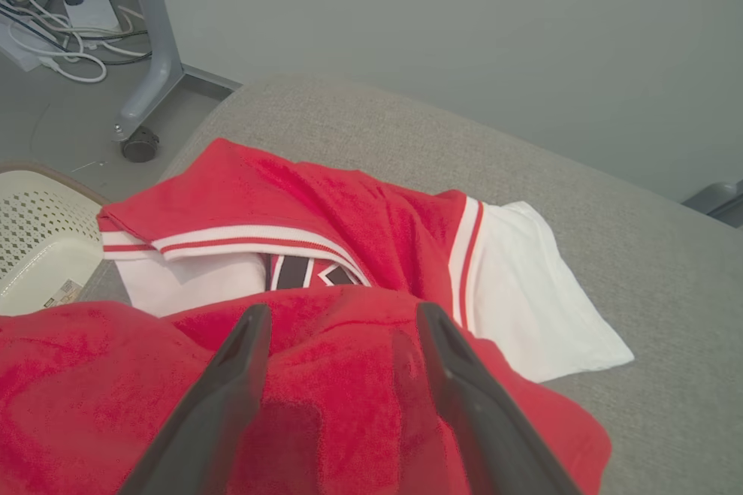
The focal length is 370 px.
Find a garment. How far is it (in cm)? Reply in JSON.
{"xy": [446, 249], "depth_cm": 21.6}
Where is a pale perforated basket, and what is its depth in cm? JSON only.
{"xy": [6, 260], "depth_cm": 51.7}
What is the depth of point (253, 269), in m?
0.172
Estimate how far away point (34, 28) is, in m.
0.730
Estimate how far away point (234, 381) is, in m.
0.078
